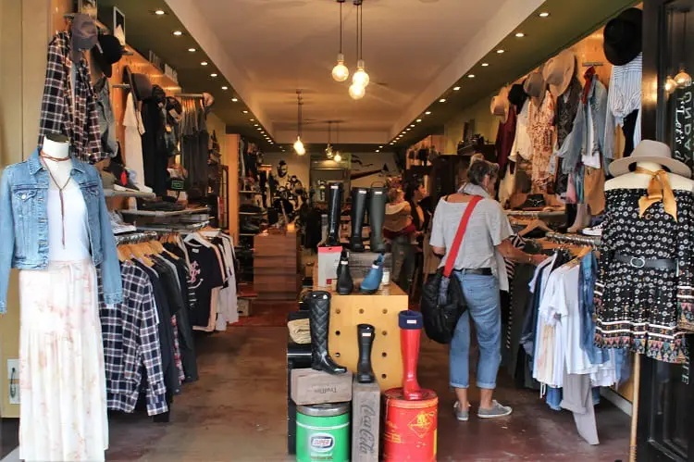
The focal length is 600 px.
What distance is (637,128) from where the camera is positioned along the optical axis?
3.99 meters

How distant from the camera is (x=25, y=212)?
2756mm

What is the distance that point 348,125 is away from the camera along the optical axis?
50.4 feet

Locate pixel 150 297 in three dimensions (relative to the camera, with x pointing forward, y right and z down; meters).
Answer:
(3.63, -1.18, 0.40)

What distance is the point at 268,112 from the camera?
44.0ft

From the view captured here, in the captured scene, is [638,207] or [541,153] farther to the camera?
[541,153]

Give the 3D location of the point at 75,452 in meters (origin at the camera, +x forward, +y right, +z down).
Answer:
(2.93, -1.32, 1.07)

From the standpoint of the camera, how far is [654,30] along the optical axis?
3080mm

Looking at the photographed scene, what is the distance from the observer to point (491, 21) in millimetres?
6195

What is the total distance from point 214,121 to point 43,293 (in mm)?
8305

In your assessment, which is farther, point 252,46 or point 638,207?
point 252,46

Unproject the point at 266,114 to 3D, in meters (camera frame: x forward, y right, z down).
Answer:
(13.32, -1.78, -2.57)

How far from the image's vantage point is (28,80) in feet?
12.5

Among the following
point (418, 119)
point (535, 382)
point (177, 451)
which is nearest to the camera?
point (177, 451)

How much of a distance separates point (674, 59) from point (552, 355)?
5.91 ft

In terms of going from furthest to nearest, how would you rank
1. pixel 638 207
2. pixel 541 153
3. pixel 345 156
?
1. pixel 345 156
2. pixel 541 153
3. pixel 638 207

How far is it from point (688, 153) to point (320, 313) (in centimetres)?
201

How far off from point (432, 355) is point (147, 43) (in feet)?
13.9

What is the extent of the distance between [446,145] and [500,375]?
680 cm

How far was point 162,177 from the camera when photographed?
18.4 feet

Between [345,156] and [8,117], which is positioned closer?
[8,117]

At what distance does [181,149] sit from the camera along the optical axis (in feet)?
22.3

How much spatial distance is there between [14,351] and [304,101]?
8656 millimetres
